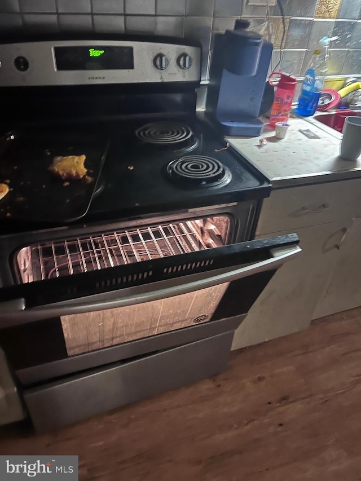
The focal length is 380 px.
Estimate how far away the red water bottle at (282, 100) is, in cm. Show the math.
Endpoints: (273, 72), (274, 127)
Actual size ≈ 20.1 cm
Size in pixels = √((274 − 273)² + (127 − 72)²) = 55 px
Depth = focal length × actual size ÷ size in pixels = 380 × 20.1 ÷ 55 = 138.9 cm
